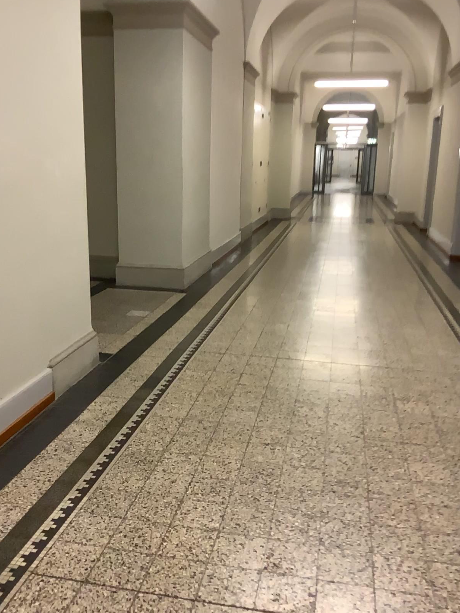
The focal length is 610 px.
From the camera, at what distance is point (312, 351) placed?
15.5ft

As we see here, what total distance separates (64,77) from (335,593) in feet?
10.1

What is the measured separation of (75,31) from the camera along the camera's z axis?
3.71 metres

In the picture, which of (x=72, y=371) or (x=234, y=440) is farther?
(x=72, y=371)

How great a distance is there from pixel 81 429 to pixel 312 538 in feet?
4.83

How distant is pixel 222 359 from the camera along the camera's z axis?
4.51m

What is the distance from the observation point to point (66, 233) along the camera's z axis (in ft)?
12.7

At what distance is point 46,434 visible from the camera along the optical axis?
3.27m

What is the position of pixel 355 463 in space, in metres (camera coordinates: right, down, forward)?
(0.62, 0.77, 3.05)

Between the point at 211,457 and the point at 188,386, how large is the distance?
98cm

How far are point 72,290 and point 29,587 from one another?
2189 millimetres

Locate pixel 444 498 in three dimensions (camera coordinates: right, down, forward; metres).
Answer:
(0.95, 0.85, 2.77)

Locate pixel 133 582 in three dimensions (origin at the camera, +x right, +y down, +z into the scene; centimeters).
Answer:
(-34, 97, 218)

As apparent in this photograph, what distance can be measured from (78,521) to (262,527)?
75 cm

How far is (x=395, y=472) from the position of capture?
9.77 feet

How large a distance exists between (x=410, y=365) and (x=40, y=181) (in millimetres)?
2817

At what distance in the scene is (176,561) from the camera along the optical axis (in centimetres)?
229

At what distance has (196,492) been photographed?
277 centimetres

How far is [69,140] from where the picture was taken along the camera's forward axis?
3.76 metres
